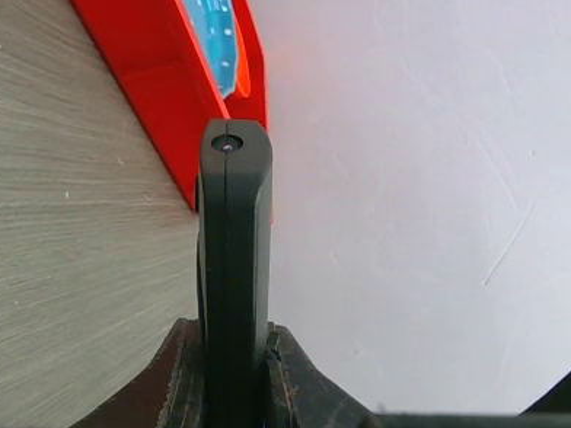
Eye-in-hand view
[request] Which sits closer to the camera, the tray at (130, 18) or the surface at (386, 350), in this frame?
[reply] The tray at (130, 18) is nearer.
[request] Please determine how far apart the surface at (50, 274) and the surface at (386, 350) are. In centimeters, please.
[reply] They're about 52.9 centimeters apart.
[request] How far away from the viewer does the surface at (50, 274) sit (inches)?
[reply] I'd say 12.2 inches.
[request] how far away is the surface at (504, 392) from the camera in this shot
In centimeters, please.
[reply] Around 72.4 centimeters.
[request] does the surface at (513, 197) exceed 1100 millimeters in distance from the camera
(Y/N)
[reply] N
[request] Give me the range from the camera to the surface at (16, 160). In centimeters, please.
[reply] 30.1 centimeters or so.
